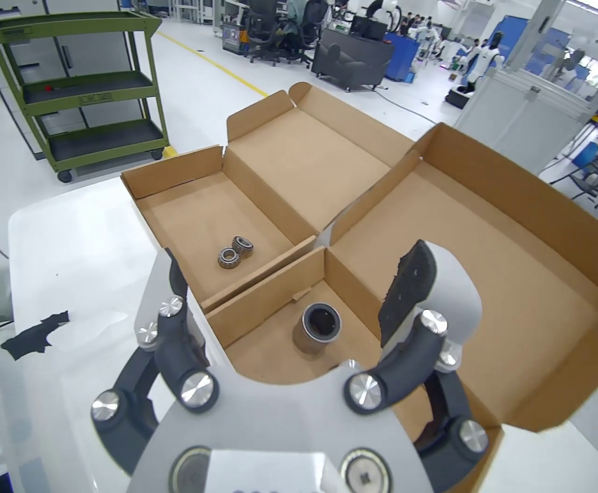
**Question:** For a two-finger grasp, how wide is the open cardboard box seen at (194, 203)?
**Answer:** 210 mm

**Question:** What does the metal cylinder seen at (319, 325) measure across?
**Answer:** 46 mm

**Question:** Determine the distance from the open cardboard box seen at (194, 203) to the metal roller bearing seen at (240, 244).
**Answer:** 159 mm

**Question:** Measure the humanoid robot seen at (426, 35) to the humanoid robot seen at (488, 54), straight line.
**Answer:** 1331 mm

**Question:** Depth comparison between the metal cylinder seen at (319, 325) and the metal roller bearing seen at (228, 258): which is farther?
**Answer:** The metal roller bearing

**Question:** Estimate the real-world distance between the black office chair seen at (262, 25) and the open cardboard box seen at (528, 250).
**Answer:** 4055 mm

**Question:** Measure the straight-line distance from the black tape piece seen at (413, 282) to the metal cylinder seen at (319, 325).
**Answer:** 226 mm

